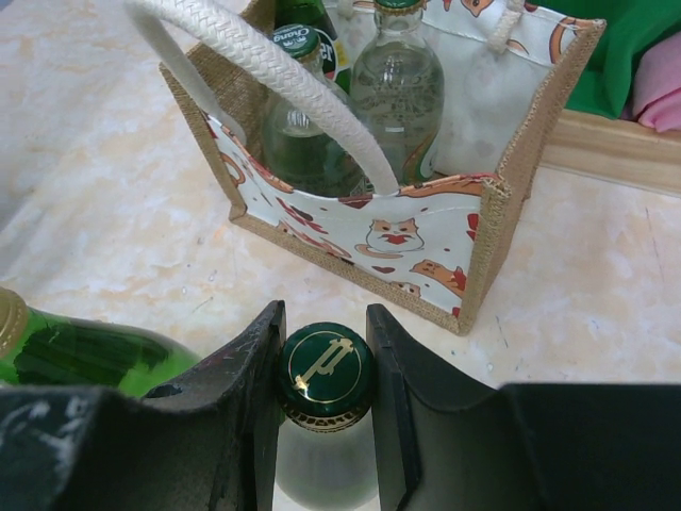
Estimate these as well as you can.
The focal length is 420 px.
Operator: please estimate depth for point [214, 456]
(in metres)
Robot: 0.063 metres
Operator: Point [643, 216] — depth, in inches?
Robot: 13.0 inches
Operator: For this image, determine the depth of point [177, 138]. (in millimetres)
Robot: 423 millimetres
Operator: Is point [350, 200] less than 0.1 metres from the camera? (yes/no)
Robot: no
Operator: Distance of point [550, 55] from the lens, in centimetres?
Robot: 23.8 centimetres
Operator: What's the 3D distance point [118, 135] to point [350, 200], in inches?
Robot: 14.0 inches
